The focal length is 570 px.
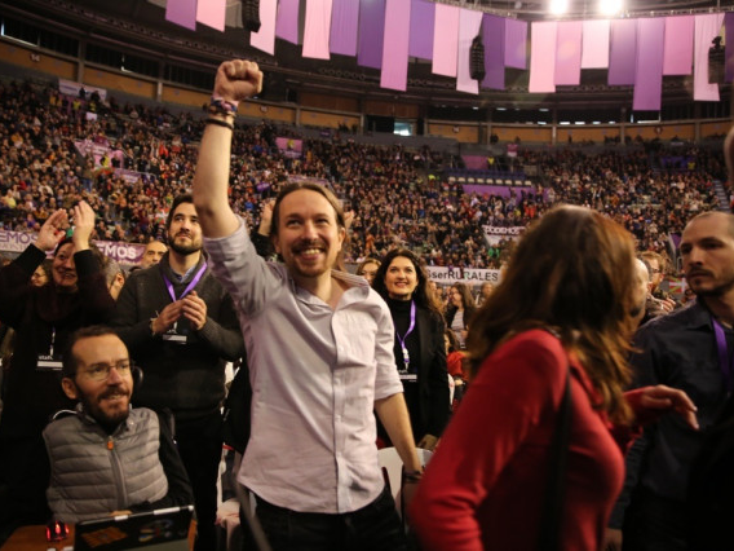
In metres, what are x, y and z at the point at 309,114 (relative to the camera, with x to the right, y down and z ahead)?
(-3.28, -9.15, 32.25)

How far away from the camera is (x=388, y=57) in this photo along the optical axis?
17987 mm

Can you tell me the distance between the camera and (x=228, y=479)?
13.0 feet

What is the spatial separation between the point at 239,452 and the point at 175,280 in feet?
3.27

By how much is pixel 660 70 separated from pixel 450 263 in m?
9.53

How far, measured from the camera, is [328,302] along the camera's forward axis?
1.75 m

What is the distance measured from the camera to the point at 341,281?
1859 millimetres

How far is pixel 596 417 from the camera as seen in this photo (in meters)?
1.06

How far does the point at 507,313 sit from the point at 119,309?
2.26 metres

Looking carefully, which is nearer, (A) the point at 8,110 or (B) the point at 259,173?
(A) the point at 8,110

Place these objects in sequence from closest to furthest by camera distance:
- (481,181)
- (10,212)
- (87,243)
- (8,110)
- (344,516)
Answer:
(344,516), (87,243), (10,212), (8,110), (481,181)

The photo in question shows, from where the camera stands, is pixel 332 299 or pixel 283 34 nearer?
pixel 332 299

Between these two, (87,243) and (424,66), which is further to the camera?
(424,66)

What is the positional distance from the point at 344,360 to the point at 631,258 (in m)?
0.79

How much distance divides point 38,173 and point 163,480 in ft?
57.0

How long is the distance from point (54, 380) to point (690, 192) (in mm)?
31095

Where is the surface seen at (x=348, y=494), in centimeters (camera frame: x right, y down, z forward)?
(-5, 60, 156)

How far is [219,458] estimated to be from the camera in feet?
9.66

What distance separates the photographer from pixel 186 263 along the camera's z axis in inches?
117

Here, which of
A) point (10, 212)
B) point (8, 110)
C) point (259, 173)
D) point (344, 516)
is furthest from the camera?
point (259, 173)

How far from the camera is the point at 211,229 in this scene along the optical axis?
145 centimetres

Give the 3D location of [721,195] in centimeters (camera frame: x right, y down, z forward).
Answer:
(1722, -386, 2799)

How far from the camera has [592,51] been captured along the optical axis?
19406 mm
